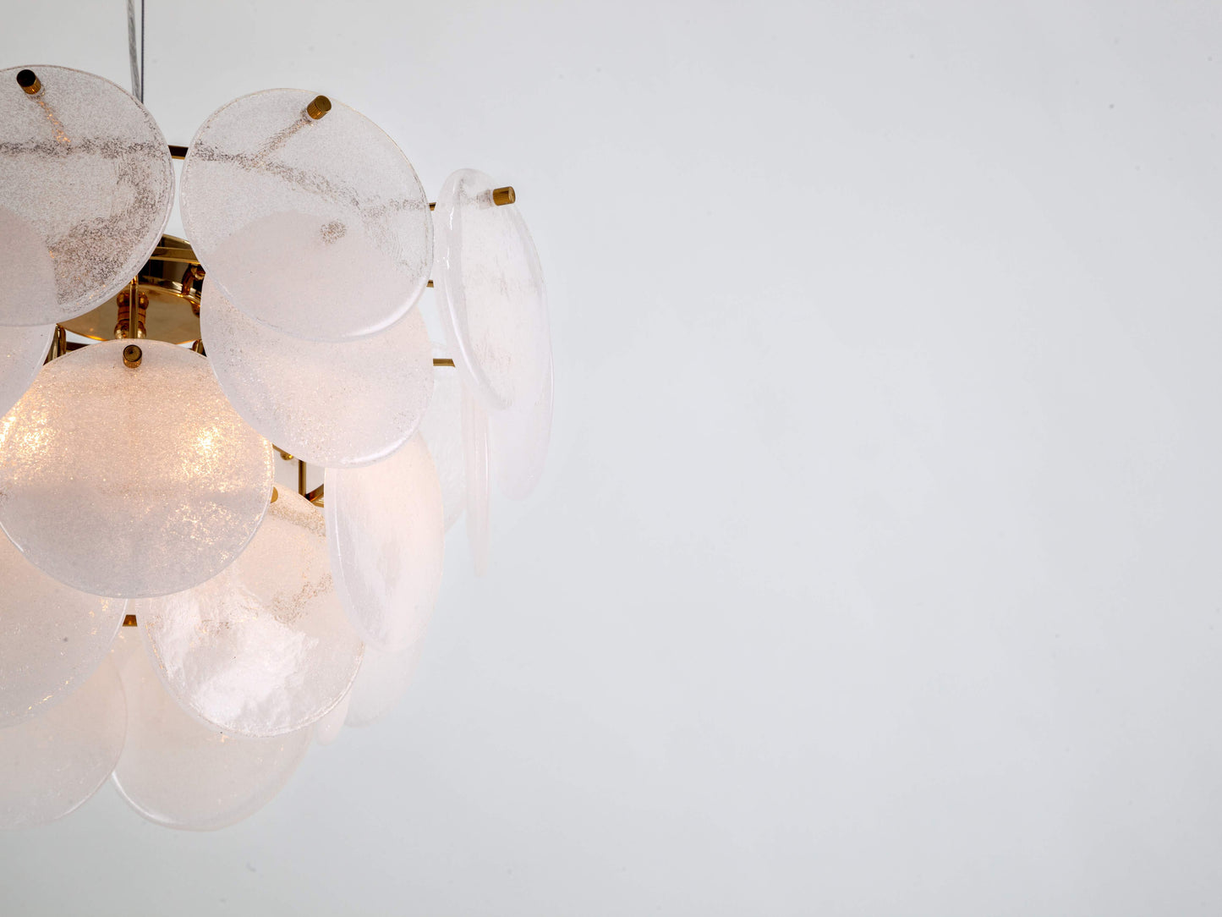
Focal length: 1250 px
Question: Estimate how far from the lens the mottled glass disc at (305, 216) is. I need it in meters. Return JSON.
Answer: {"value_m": 0.689}

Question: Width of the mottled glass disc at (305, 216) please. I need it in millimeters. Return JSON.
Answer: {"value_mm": 153}

